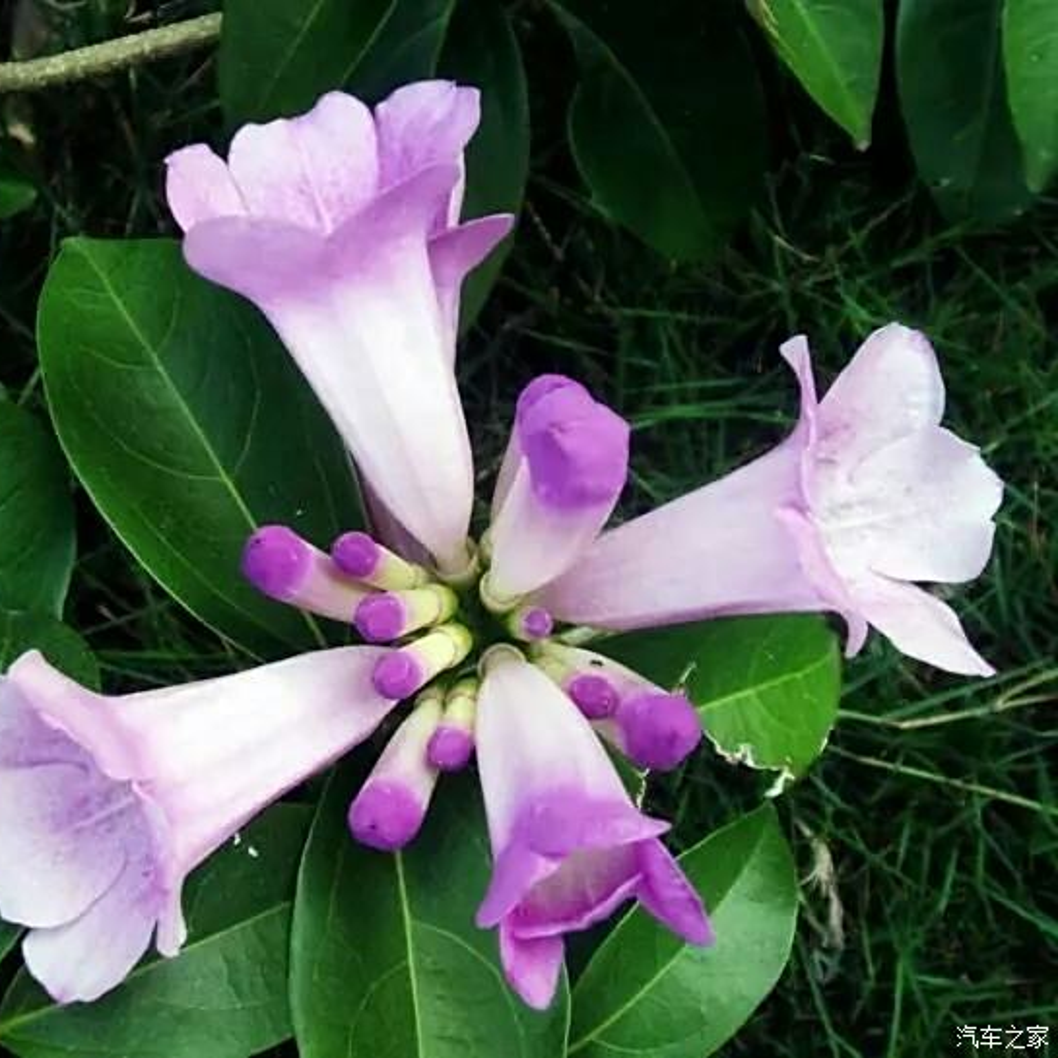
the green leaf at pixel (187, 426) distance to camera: 18in
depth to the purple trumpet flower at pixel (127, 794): 17in
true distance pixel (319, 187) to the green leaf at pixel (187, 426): 2in
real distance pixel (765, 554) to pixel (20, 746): 4in
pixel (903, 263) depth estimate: 24in
